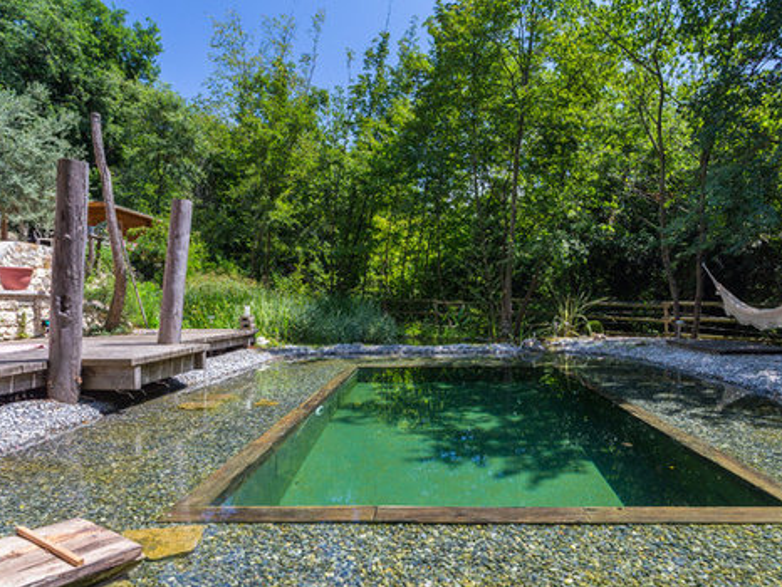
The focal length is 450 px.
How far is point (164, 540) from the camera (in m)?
1.865
